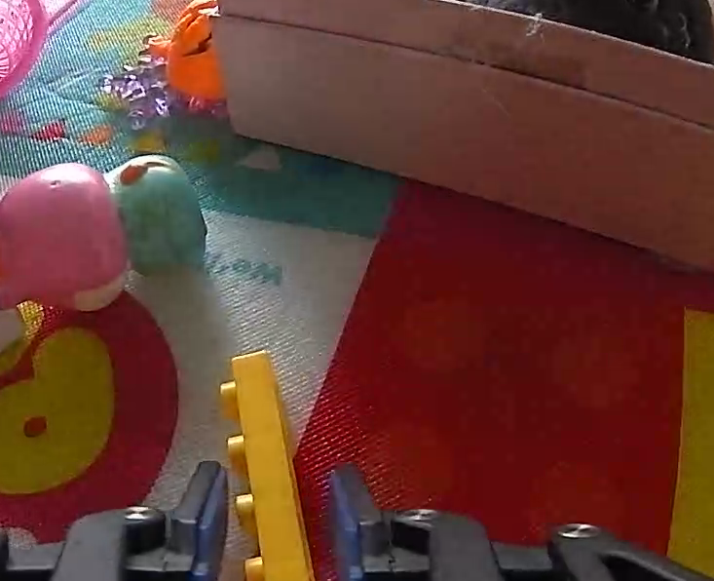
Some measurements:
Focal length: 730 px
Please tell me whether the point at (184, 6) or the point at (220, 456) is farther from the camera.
point at (184, 6)
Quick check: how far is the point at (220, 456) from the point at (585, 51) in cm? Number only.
14.2
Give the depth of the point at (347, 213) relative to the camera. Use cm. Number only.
23.4
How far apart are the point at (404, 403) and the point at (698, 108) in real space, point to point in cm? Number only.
11.2
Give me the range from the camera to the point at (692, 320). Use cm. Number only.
20.2
